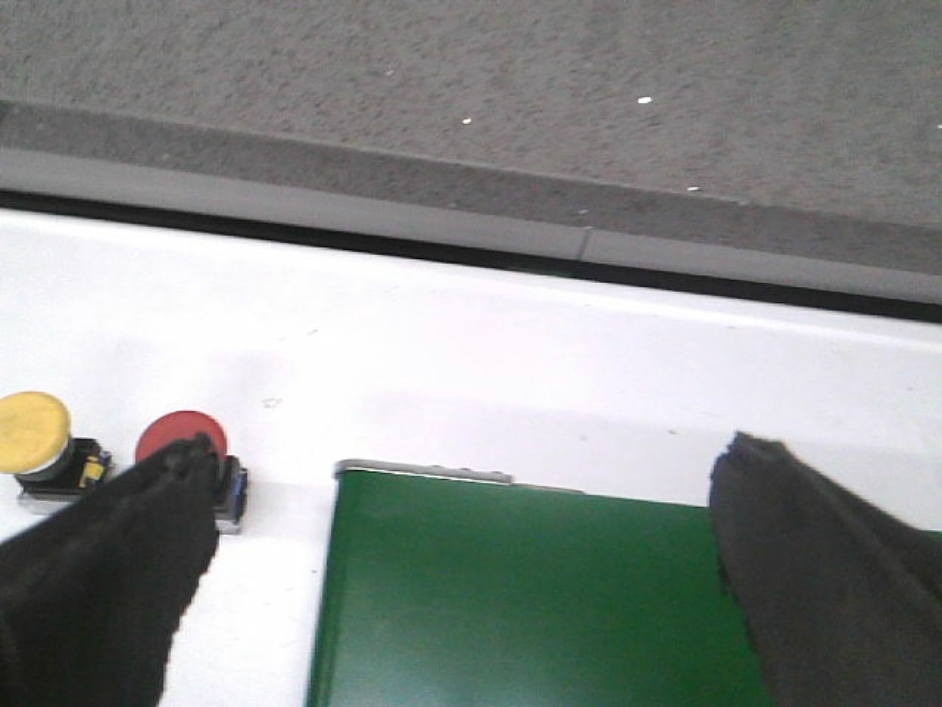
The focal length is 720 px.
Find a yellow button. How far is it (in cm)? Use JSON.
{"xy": [34, 419], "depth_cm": 31.2}
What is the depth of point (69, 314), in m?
0.428
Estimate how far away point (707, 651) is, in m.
0.298
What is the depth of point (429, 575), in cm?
30.1
